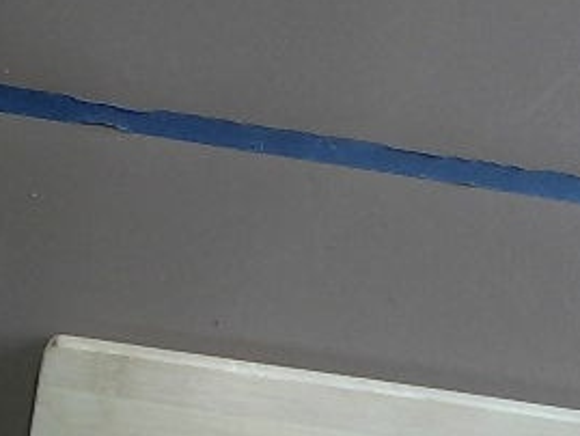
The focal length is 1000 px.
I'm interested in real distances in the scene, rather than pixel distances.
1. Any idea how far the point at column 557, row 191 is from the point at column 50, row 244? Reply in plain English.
7.3 inches or so.
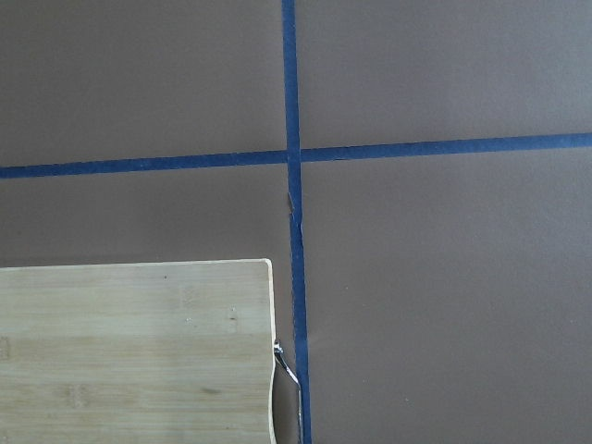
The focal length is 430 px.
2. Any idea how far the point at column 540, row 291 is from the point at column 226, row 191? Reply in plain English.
10.0 inches or so.
